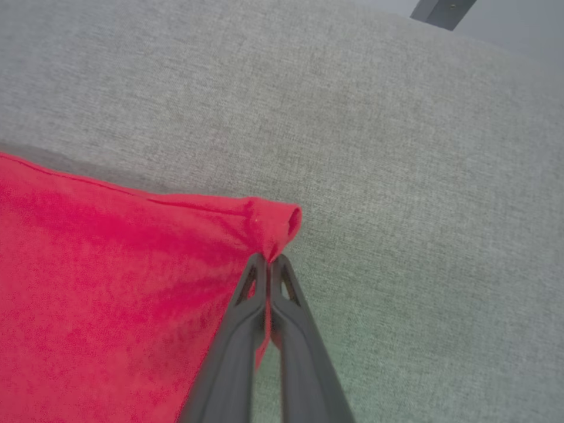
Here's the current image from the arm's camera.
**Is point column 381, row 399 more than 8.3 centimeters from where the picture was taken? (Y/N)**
Y

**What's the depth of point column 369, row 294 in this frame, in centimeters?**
It's 13.8 centimeters away.

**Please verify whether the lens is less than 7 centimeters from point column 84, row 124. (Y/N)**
N

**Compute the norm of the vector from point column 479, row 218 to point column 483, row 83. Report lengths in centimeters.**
Around 8.9 centimeters, point to point.

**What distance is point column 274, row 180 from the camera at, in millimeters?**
It's about 142 millimeters away.

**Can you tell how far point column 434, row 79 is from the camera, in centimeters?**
17.6 centimeters from the camera.

